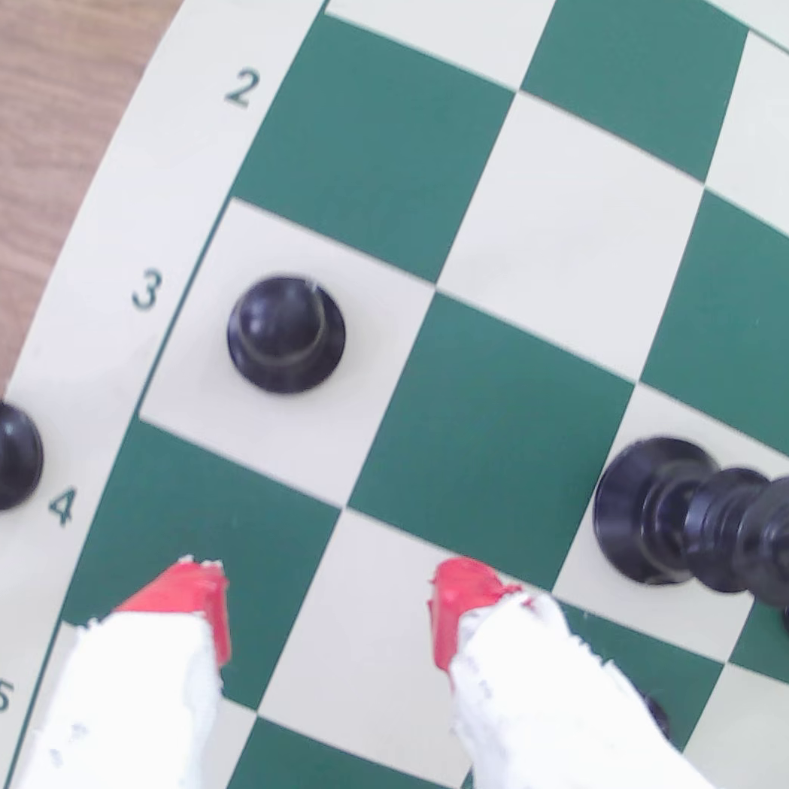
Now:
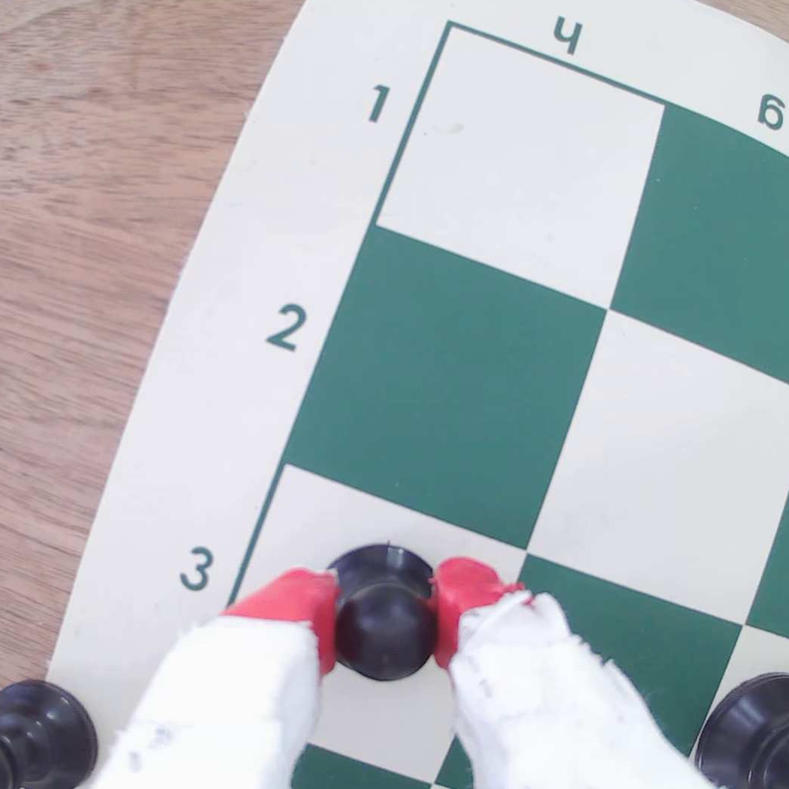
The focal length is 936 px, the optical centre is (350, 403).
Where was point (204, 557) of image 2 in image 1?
[154, 279]
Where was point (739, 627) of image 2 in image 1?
[632, 385]
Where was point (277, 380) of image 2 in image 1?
[229, 131]
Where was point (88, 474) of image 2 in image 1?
[61, 210]
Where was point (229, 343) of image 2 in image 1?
[191, 101]
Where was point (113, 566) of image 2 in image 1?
[76, 287]
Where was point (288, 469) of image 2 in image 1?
[233, 202]
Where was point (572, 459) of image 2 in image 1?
[480, 211]
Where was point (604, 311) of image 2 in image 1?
[513, 93]
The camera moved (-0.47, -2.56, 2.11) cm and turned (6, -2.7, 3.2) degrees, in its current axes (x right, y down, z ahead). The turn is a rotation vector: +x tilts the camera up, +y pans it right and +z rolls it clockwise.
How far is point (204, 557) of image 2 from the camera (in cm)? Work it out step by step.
In image 1: (154, 279)
Lens distortion: small
Without the rotation = (154, 279) rotated by (-6, 2.7, -3.2) degrees = (197, 388)
Parallax in y = 388 − 557 = -169 px
Pixels from centre = 388 − 403 = -15 px
Depth = (focal length × move down − pixels from centre × move ahead) ÷ parallax = (936 × (-2.56) − (-15) × 2.11) ÷ (-169) = (-2396.16 − (-31.65)) ÷ (-169) = -2364.51 ÷ (-169) = 14.0 cm
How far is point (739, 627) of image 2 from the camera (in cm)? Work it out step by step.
In image 1: (632, 385)
Lens distortion: too large to triangulate
Estimated depth ≈ 12.7 cm
